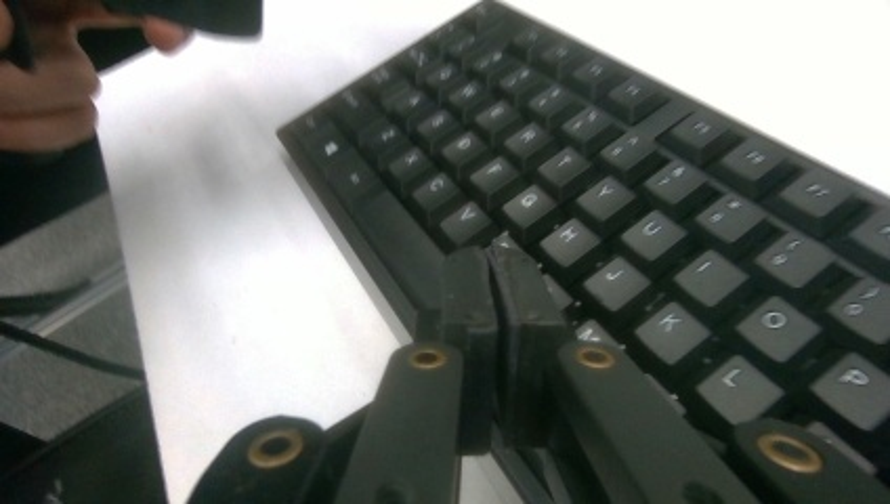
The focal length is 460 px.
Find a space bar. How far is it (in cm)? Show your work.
Location: (412, 257)
Endpoints: (387, 268), (435, 247)
Span in pixels = sqrt((435 - 387)**2 + (268 - 247)**2) = 52 px
Actual span ~ 1.7 cm
Distance from the camera = focal length * actual span / span in pixels = 460 * 1.7 / 52 = 15.0 cm
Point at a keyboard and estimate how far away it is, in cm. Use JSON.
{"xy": [502, 141], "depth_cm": 17.1}
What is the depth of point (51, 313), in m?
1.073
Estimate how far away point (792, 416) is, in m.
0.101
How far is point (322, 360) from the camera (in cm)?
15.8
